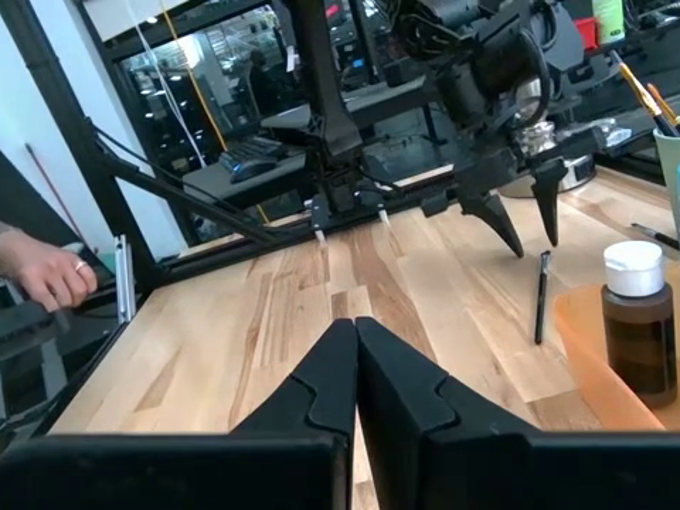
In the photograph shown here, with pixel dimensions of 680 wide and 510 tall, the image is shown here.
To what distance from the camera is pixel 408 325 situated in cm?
44.7

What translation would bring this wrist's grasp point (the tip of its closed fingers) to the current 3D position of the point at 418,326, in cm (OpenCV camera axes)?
(6.9, 4.9, 33.0)

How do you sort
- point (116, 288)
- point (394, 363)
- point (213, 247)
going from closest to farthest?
point (394, 363) → point (116, 288) → point (213, 247)

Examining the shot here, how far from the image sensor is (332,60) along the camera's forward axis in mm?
648

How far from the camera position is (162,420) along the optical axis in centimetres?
42.2

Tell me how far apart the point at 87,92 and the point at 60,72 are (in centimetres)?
285.7

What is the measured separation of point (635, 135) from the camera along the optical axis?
0.64 metres

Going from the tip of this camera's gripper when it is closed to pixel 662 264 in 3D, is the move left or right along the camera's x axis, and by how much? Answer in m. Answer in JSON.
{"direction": "right", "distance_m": 0.167}

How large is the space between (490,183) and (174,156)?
3.48 m

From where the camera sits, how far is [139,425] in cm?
42.6

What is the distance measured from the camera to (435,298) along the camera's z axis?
47.6cm

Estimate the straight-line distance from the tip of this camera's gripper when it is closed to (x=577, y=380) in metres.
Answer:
0.27

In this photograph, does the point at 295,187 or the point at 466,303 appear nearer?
the point at 466,303

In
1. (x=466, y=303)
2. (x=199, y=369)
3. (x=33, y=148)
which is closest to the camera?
(x=466, y=303)

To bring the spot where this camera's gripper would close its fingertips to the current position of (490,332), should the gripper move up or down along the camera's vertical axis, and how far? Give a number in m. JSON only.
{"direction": "down", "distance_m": 0.047}

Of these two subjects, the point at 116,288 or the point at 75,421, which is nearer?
the point at 75,421

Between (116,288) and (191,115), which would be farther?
(191,115)

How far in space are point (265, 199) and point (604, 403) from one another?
936 mm

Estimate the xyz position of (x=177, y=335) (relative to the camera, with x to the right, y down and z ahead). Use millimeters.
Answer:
(-211, 104, 588)

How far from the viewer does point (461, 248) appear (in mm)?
563

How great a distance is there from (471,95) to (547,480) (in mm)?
455

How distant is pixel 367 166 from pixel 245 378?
17.50 inches

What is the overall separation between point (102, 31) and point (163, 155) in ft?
3.60

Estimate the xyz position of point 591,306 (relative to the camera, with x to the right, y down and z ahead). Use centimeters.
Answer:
(15.6, 3.2, 29.3)

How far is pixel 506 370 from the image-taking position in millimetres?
351

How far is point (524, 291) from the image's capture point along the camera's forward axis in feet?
1.44

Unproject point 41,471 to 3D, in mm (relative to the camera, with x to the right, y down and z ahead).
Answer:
(-23, 17, 34)
